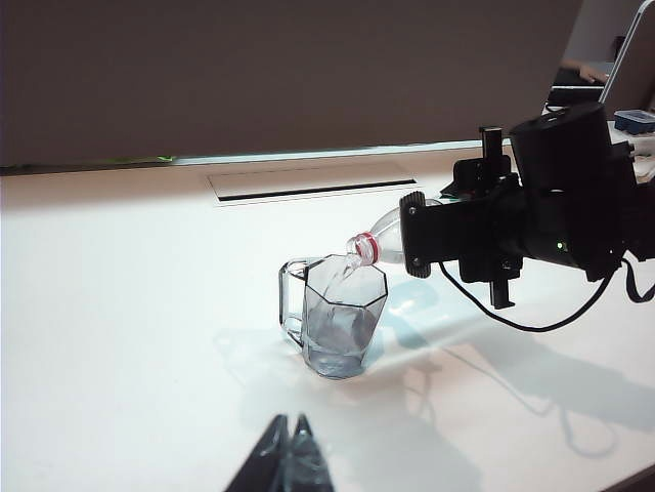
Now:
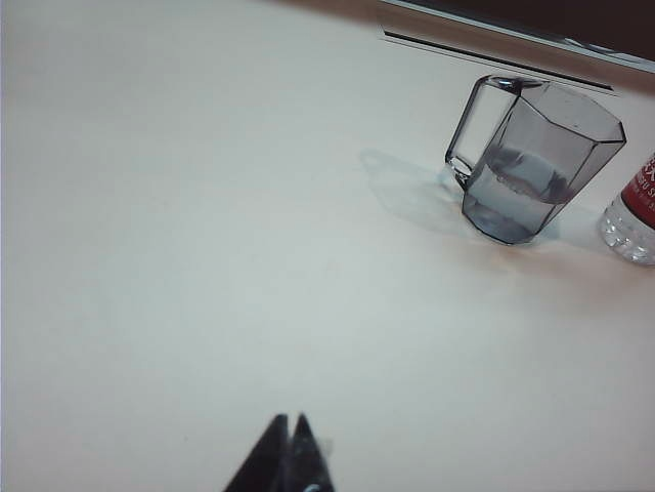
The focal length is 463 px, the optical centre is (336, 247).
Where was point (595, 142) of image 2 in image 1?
[363, 307]
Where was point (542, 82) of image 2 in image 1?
[324, 258]
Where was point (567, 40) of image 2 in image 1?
[373, 148]
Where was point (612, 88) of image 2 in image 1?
[415, 180]
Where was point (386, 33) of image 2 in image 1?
[220, 198]
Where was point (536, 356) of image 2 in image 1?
[374, 475]
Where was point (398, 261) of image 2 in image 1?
[257, 434]
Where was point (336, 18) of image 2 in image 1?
[174, 199]
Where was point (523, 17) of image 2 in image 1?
[332, 143]
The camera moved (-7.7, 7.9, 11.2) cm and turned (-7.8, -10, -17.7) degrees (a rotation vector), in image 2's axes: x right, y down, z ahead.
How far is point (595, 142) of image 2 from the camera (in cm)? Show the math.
Same point in image 1: (363, 307)
Lens distortion: small
Without the rotation = (363, 307) rotated by (7.8, 10, 17.7) degrees = (434, 263)
Disparity in x = 434 - 595 = -161 px
Pixels from centre = 434 - 336 = 98 px
Depth = (focal length × move right - pixels from centre × move ahead) / disparity = (463 × (-7.7) - 98 × 11.2) / (-161) = (-3565.1 - 1097.6) / (-161) = -4662.7 / (-161) = 29.0 cm
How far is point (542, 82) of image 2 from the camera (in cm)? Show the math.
Same point in image 1: (324, 258)
Lens distortion: small
Without the rotation = (324, 258) rotated by (7.8, 10, 17.7) degrees = (411, 204)
Disparity in x = 411 - 542 = -131 px
Pixels from centre = 411 - 336 = 75 px
Depth = (focal length × move right - pixels from centre × move ahead) / disparity = (463 × (-7.7) - 75 × 11.2) / (-131) = (-3565.1 - 840) / (-131) = -4405.1 / (-131) = 33.6 cm
